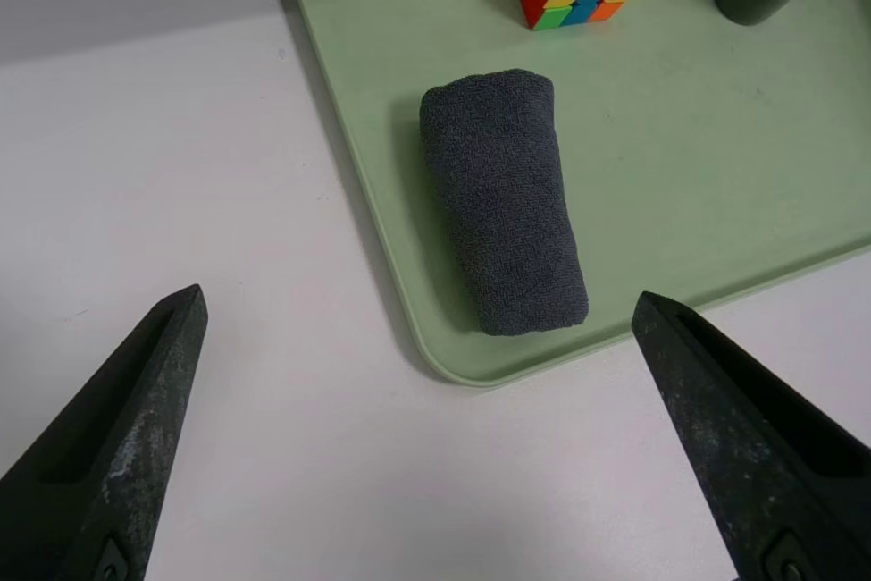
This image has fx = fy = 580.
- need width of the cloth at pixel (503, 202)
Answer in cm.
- 5.9 centimeters
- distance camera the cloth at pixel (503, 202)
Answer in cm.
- 26.2 centimeters
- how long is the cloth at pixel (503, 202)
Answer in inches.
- 5.0 inches
